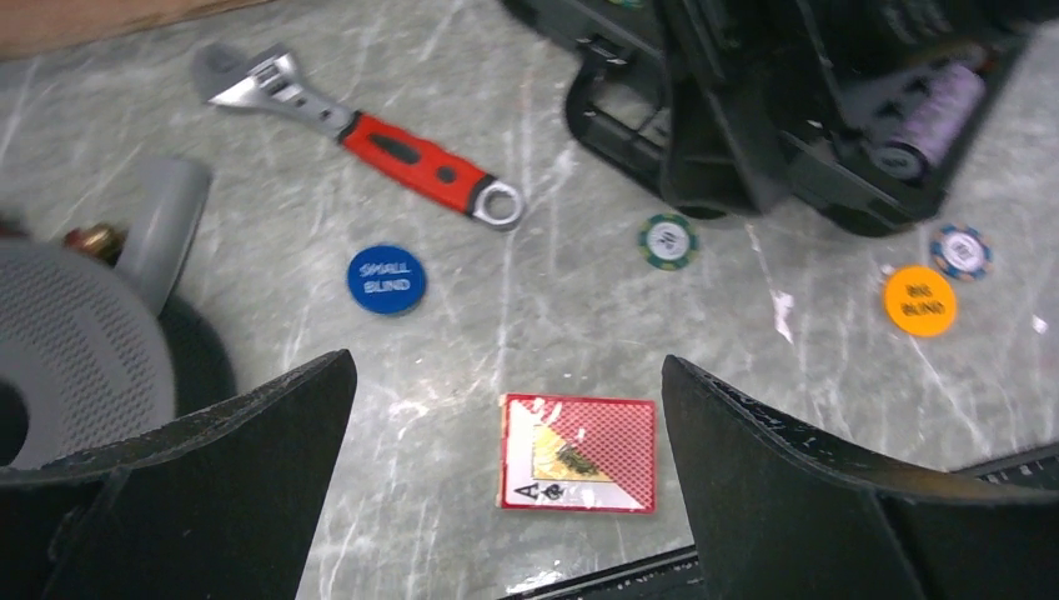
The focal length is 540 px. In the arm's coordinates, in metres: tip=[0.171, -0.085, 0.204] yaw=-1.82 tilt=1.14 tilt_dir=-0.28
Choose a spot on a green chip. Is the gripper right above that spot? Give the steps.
Green chip: pixel (667, 238)
Going straight down, the gripper lands at: (499, 407)
Offset right in the image ≈ 0.111 m
Offset up in the image ≈ 0.115 m
Image right, in the arm's axes = (cos(yaw), sin(yaw)) = (cos(-1.82), sin(-1.82)) = (-0.247, -0.969)
Image up, in the arm's axes = (-sin(yaw), cos(yaw)) = (0.969, -0.247)
Move = offset right × image right + offset up × image up = 0.111 × (-0.247, -0.969) + 0.115 × (0.969, -0.247) = (0.084, -0.136) m
Goal = tip + move = (0.171, -0.085) + (0.084, -0.136) = (0.255, -0.221) m
Distance to move = √(0.084² + (-0.136)²) = 0.160 m
Lined up (within 0.02 m)? 0.160 ≥ 0.02, so no
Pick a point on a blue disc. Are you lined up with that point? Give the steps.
Blue disc: pixel (387, 275)
Going straight down, the gripper lands at: (499, 407)
Offset right in the image ≈ -0.074 m
Offset up in the image ≈ 0.082 m
Image right, in the arm's axes = (cos(yaw), sin(yaw)) = (cos(-1.82), sin(-1.82)) = (-0.247, -0.969)
Image up, in the arm's axes = (-sin(yaw), cos(yaw)) = (0.969, -0.247)
Move = offset right × image right + offset up × image up = -0.074 × (-0.247, -0.969) + 0.082 × (0.969, -0.247) = (0.098, 0.051) m
Goal = tip + move = (0.171, -0.085) + (0.098, 0.051) = (0.269, -0.034) m
Distance to move = √(0.098² + 0.051²) = 0.110 m
Lined up (within 0.02 m)? 0.110 ≥ 0.02, so no
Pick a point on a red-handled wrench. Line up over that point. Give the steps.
Red-handled wrench: pixel (259, 84)
Going straight down, the gripper lands at: (499, 407)
Offset right in the image ≈ -0.172 m
Offset up in the image ≈ 0.216 m
Image right, in the arm's axes = (cos(yaw), sin(yaw)) = (cos(-1.82), sin(-1.82)) = (-0.247, -0.969)
Image up, in the arm's axes = (-sin(yaw), cos(yaw)) = (0.969, -0.247)
Move = offset right × image right + offset up × image up = -0.172 × (-0.247, -0.969) + 0.216 × (0.969, -0.247) = (0.252, 0.113) m
Goal = tip + move = (0.171, -0.085) + (0.252, 0.113) = (0.423, 0.028) m
Distance to move = √(0.252² + 0.113²) = 0.276 m
Lined up to begin with (within 0.02 m)? 0.276 ≥ 0.02, so no
